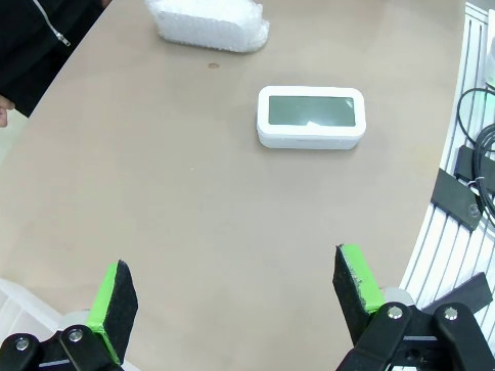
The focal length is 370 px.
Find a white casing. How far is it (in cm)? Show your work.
Position in the image: (312, 137)
Edges: (311, 87), (311, 148)
Span in the image = 148 - 87 = 61 px
Actual span ~ 7.8 cm
Depth = focal length * actual span / span in the image = 370 * 7.8 / 61 = 47.3 cm
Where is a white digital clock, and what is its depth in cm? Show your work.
Position in the image: (319, 118)
Edges: (311, 87), (311, 148)
Span in the image = 148 - 87 = 61 px
Actual span ~ 7.8 cm
Depth = focal length * actual span / span in the image = 370 * 7.8 / 61 = 47.3 cm
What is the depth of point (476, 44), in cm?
65.9
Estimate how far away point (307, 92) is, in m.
0.455
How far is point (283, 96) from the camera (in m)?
0.458
